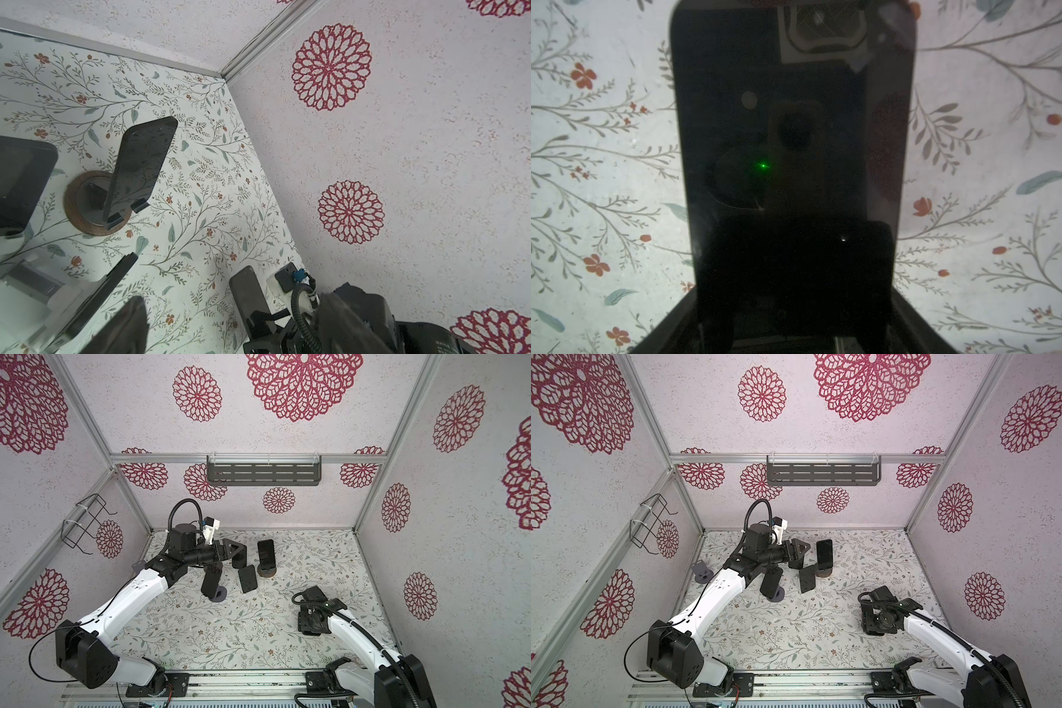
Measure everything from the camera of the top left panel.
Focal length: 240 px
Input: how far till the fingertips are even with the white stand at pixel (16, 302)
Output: 105 mm.
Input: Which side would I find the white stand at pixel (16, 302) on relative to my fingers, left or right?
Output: Left, as far as I can tell.
